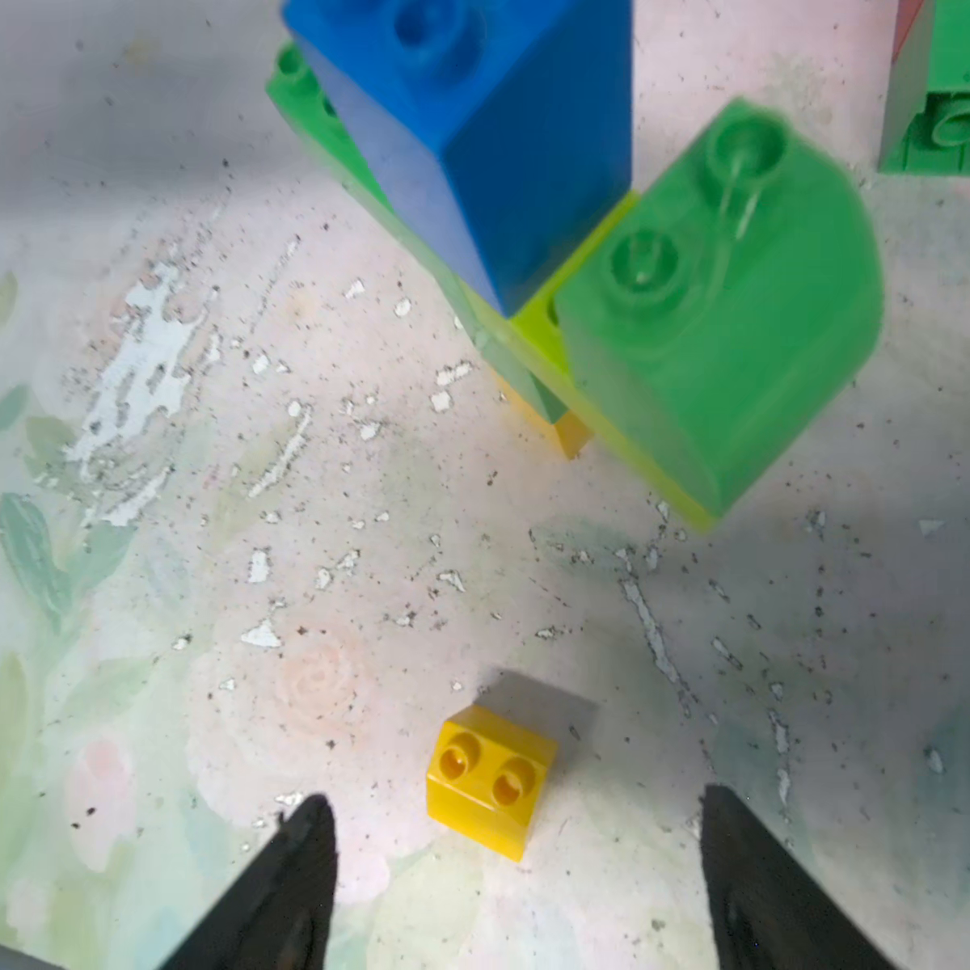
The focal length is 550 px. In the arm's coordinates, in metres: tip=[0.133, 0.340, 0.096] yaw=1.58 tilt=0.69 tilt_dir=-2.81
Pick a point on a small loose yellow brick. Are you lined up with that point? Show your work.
Small loose yellow brick: at (492, 779)
Going straight down, the gripper lands at: (574, 723)
Gap right in the picture ≈ -0.019 m
Gap up in the picture ≈ -0.010 m
Picture right, in the arm's axes = (cos(yaw), sin(yaw)) = (cos(1.58), sin(1.58)) = (-0.009, 1.000)
Picture up, in the arm's axes = (-sin(yaw), cos(yaw)) = (-1.000, -0.009)
Move = gap right · picture right + gap up · picture up = -0.019 · (-0.009, 1.000) + (-0.010) · (-1.000, -0.009) = (0.010, -0.019) m
Target = tip + move = (0.133, 0.340) + (0.010, -0.019) = (0.143, 0.321) m
Distance to move = √(0.010² + (-0.019)²) = 0.021 m
Lined up (within 0.02 m)? 0.021 ≥ 0.02, so no
